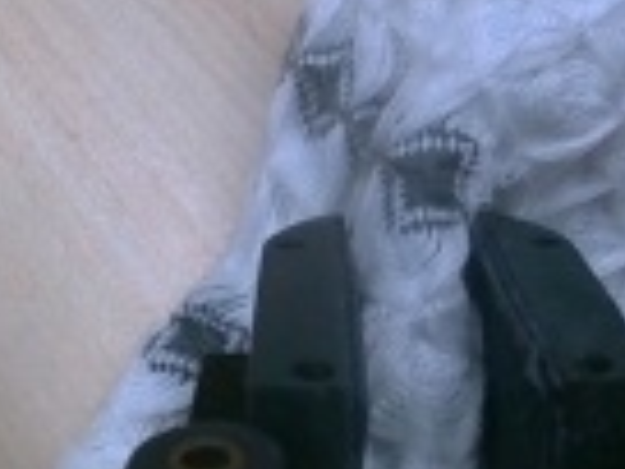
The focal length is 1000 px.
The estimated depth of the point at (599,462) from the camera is 0.07 m.
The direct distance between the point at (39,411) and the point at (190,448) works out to 0.05 m.
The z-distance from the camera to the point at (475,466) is 0.09 m.
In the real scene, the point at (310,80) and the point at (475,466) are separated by 0.05 m, point to point.
